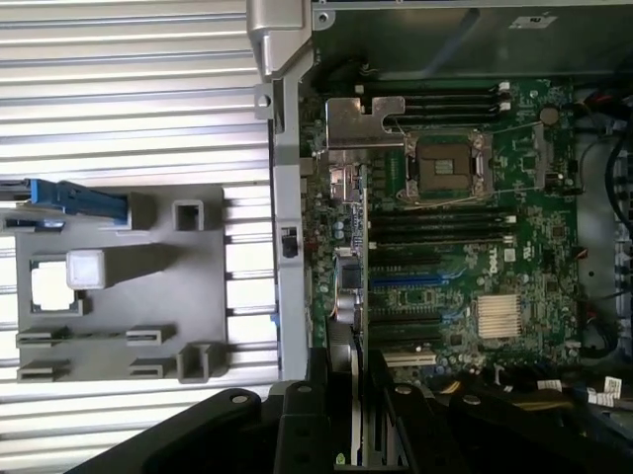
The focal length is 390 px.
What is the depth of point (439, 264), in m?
0.41
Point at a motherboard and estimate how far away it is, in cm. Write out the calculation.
Pixel: (469, 271)
Opposite edges: (436, 82), (448, 374)
Size in pixels = √((448 - 436)² + (374 - 82)²) = 292 px
Actual size ≈ 30.3 cm
Distance = focal length · actual size / size in pixels = 390 · 30.3 / 292 = 40.5 cm
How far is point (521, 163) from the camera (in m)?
0.40
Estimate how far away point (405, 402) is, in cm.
10.0
